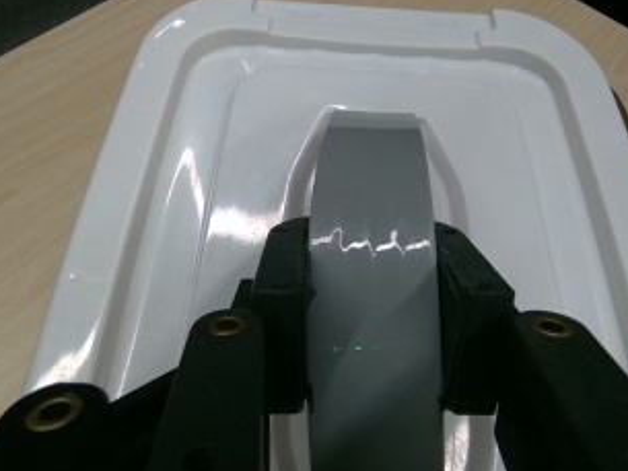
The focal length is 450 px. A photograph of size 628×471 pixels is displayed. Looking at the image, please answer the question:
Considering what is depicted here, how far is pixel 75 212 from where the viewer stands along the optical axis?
28.9 cm

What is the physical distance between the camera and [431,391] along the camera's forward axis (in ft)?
0.266

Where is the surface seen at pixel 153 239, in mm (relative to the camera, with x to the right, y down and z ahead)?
(-54, 1, 152)

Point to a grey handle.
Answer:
[369, 212]

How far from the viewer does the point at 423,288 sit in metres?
0.086

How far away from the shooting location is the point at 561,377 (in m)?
0.058

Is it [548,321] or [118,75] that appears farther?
[118,75]

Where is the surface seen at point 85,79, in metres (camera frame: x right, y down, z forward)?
(-0.172, -0.118, 0.339)

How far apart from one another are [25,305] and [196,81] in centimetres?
17.5

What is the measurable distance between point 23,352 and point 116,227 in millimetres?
167

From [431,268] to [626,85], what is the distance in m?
0.374

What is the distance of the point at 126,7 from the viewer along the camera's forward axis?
1.227 ft

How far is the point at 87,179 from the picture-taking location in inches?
11.82

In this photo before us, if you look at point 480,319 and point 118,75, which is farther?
point 118,75

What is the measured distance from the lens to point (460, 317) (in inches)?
2.95

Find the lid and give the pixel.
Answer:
(178, 163)

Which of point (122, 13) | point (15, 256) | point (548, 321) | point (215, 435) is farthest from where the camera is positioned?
point (122, 13)

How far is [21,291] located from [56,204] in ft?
0.193

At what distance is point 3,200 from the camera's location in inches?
11.48
